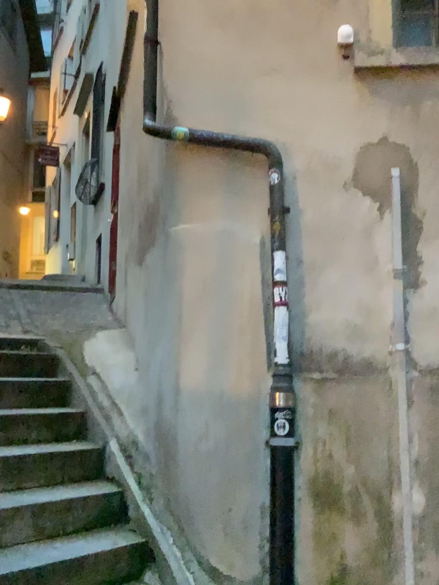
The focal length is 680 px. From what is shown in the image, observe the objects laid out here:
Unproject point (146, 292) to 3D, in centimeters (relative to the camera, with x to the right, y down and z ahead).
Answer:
(-40, 0, 370)

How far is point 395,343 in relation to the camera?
315cm

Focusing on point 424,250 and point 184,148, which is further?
point 184,148

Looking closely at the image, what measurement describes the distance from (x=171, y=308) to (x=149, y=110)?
1.12m

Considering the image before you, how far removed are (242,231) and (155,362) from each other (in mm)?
819

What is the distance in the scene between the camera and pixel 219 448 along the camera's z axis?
320 centimetres

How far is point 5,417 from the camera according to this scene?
13.1 ft

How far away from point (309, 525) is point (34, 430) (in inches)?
70.0

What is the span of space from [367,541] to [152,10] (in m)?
2.93

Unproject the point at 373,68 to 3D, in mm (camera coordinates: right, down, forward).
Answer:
(783, -1142, 3435)

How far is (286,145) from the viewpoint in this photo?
136 inches

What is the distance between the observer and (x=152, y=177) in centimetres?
375

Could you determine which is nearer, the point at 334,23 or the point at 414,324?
the point at 414,324

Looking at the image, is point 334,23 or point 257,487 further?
point 334,23

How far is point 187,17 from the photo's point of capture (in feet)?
12.0

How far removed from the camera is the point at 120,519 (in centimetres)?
346

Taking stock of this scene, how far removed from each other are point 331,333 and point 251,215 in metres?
0.72

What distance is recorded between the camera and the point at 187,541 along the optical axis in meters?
3.27

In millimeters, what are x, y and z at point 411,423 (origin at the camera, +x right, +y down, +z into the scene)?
(870, 593, 3053)

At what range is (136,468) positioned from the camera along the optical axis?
3724 millimetres

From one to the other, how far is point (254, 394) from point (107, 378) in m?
1.49
